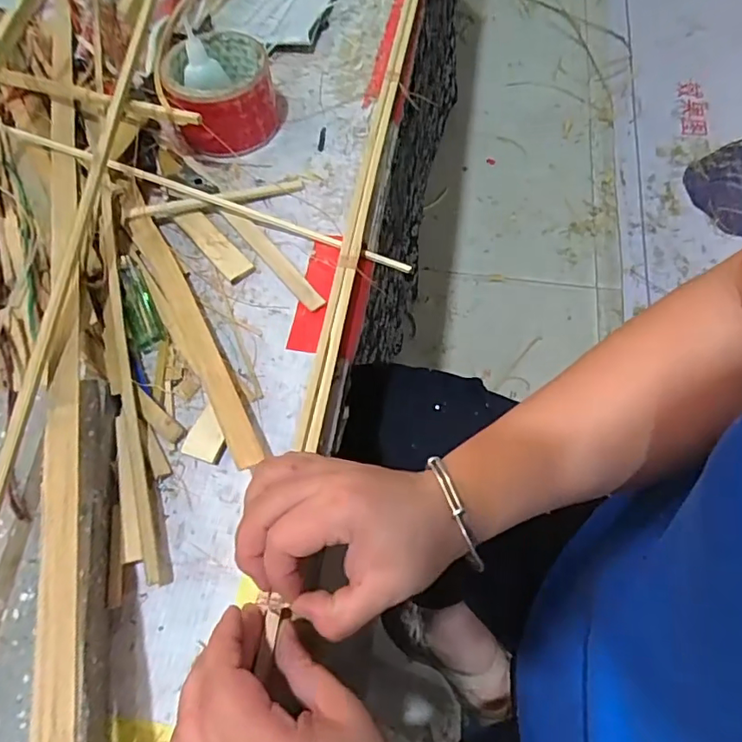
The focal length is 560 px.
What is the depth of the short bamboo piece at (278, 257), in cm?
44.5
